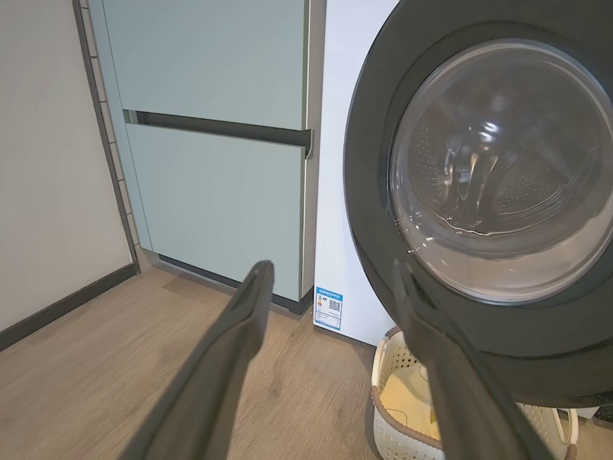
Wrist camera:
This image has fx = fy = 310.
1. I wonder if pixel [339, 96] is further away from the camera than pixel [8, 303]. Yes or no?
no
2. Range to pixel [121, 101] in cm? Tell me briefly.
Approximately 77.2 cm.
3. Can you tell how far pixel [597, 413] is from the camera in cm? Tell me briefly.
54.3 cm from the camera.
